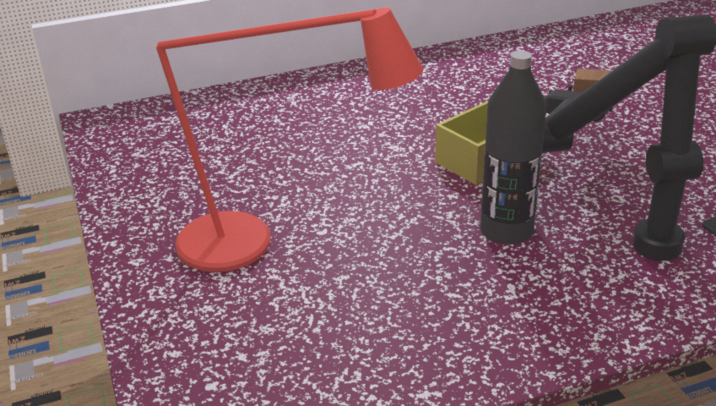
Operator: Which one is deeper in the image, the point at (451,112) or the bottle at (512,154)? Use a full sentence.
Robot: Between the bottle at (512,154) and the point at (451,112), the greater distance from the camera belongs to the point at (451,112).
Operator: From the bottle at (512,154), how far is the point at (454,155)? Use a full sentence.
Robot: The actual distance between the bottle at (512,154) and the point at (454,155) is close to 0.26 m.
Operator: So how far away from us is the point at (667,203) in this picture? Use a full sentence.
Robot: The point at (667,203) has a depth from the camera of 1.34 m.
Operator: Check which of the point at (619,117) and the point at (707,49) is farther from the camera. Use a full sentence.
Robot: Between the point at (619,117) and the point at (707,49), the one lying at greater depth is the point at (619,117).
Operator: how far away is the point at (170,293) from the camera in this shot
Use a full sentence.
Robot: Relative to the camera, the point at (170,293) sits at a depth of 1.35 m.
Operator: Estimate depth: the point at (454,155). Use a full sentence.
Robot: From where the picture was taken, the point at (454,155) is about 1.59 m away.
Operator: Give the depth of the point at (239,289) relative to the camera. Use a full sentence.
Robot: From where the picture was taken, the point at (239,289) is about 1.35 m away.
